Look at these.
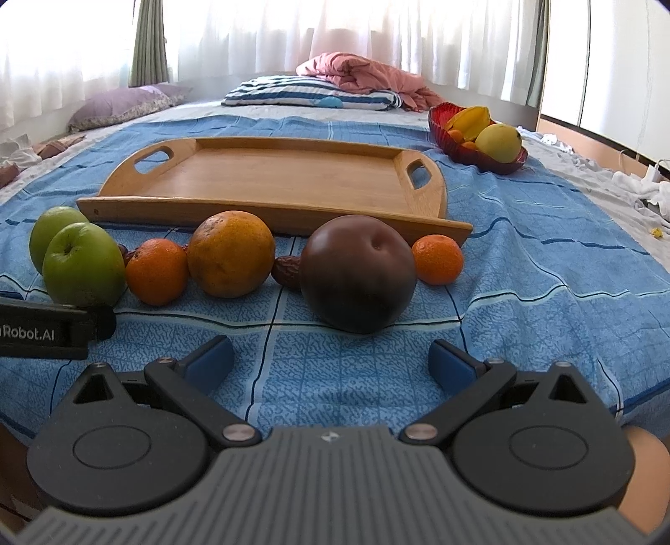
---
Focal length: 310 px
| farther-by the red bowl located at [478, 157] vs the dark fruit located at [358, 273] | 32.9 centimetres. |
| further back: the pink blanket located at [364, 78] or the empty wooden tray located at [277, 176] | The pink blanket. |
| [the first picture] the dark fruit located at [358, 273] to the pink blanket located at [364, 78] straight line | 114.1 centimetres. |
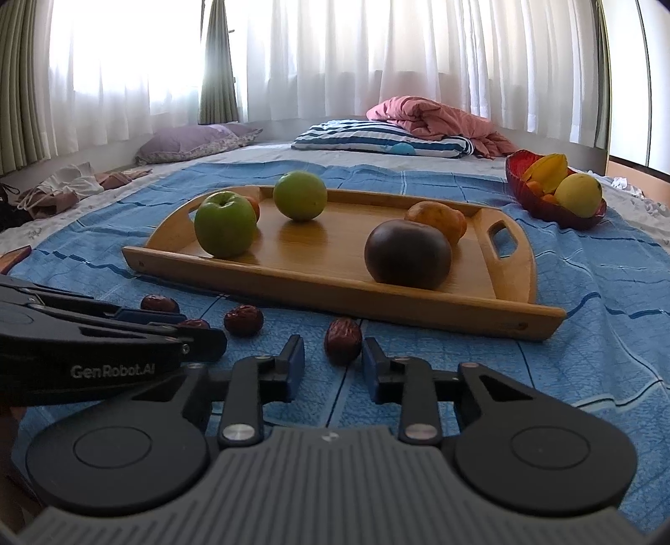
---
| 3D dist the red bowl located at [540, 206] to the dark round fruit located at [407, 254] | 36.0 centimetres. |
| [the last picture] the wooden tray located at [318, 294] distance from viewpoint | 20.4 centimetres. |
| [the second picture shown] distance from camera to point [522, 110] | 127.9 centimetres. |
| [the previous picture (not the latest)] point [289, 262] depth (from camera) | 18.1 centimetres. |
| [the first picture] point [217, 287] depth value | 15.9 centimetres. |
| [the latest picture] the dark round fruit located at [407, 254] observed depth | 19.9 centimetres. |
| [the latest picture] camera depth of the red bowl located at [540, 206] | 40.6 centimetres. |
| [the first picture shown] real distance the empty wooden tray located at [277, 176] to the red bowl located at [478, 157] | 35.2 centimetres. |
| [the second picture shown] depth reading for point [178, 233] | 29.9 centimetres. |
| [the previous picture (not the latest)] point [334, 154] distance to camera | 41.8 centimetres. |
